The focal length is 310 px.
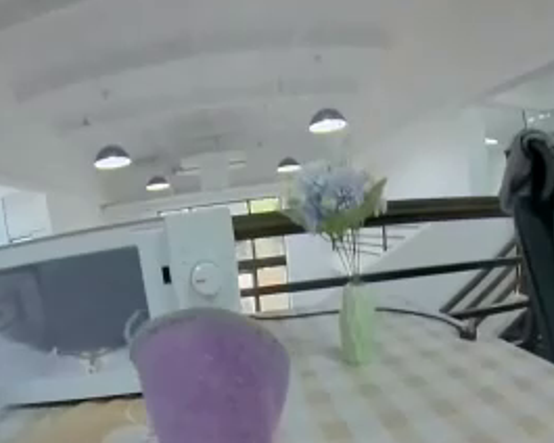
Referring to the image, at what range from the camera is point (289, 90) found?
18.698ft

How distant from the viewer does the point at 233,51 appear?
4.422 m

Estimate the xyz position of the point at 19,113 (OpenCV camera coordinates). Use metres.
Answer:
(-3.969, -1.975, 4.080)

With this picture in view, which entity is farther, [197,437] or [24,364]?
[24,364]

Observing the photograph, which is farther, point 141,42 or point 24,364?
point 141,42

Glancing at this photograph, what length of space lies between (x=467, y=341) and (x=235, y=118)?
18.993ft

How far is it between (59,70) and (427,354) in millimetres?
5107

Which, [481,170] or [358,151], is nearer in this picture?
[481,170]

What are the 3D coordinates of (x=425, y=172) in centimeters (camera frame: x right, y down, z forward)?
(225.3, -79.5, 481.9)

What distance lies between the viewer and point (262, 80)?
526.0 cm

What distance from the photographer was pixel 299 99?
575.5 cm

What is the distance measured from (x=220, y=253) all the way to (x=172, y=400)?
0.949 ft

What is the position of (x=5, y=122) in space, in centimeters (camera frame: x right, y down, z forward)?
(-408.5, -181.1, 386.6)

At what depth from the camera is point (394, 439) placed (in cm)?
26.9

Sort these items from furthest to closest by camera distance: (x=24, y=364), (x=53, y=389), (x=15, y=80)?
(x=15, y=80)
(x=24, y=364)
(x=53, y=389)

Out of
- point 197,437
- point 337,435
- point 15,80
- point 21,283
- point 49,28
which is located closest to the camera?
point 197,437

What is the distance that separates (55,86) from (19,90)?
0.539 meters

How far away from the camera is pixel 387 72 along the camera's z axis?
190.28 inches

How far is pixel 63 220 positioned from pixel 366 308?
648.7cm

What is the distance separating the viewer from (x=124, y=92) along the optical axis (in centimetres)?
465.8

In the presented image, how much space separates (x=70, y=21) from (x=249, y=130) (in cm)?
363.7

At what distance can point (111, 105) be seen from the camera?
190.83 inches

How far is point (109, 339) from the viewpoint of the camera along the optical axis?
538 mm
